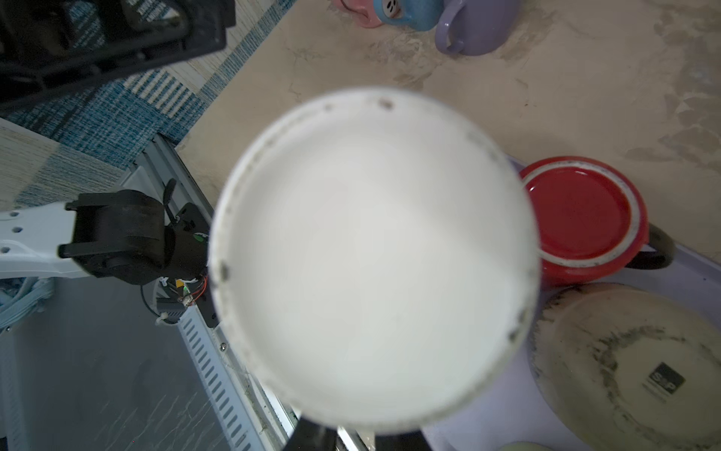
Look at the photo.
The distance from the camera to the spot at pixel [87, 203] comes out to 10.3 inches.
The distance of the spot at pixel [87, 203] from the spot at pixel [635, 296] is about 18.3 inches.
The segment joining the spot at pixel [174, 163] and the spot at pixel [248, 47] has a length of 11.1 inches.
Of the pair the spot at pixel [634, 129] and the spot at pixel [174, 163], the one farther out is the spot at pixel [174, 163].
